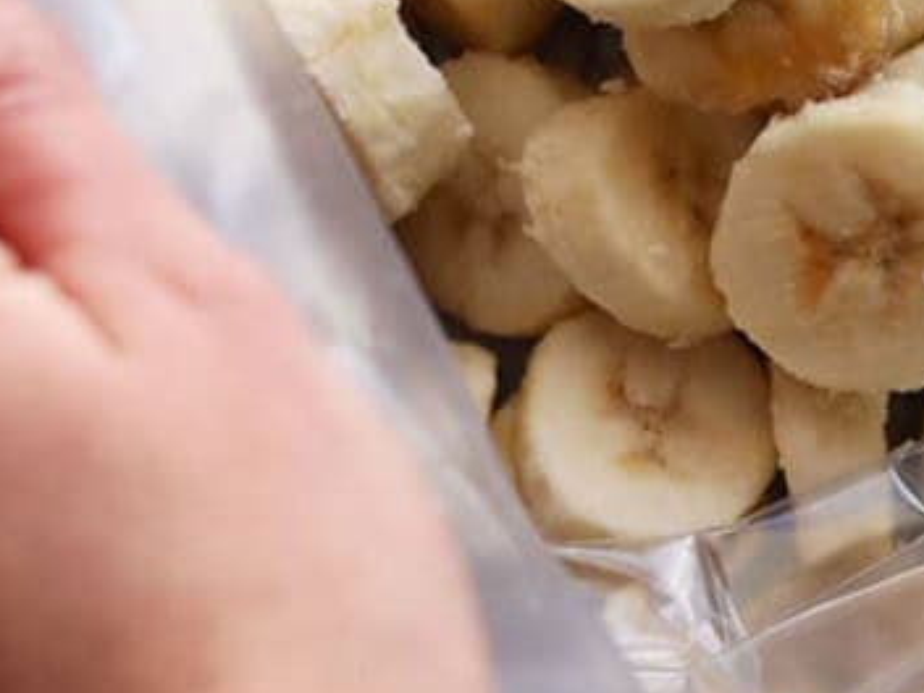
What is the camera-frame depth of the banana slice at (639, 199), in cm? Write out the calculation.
Edges: (634, 85), (634, 334)
Physical size across the view ≈ 2.7 cm
Size in the image = 334 − 85 = 249 px
Focal length ≈ 4280 px
Depth = focal length × physical size ÷ size in the image = 4280 × 2.7 ÷ 249 = 46.4 cm
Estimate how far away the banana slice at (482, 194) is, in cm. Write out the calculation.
Edges: (486, 55), (488, 340)
Physical size across the view ≈ 3.2 cm
Size in the image = √((488 − 486)² + (340 − 55)²) = 285 px
Depth = focal length × physical size ÷ size in the image = 4280 × 3.2 ÷ 285 = 48.1 cm
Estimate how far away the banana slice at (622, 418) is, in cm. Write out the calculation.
Edges: (502, 434), (774, 436)
Physical size across the view ≈ 3.0 cm
Size in the image = √((774 − 502)² + (436 − 434)²) = 272 px
Depth = focal length × physical size ÷ size in the image = 4280 × 3.0 ÷ 272 = 47.2 cm
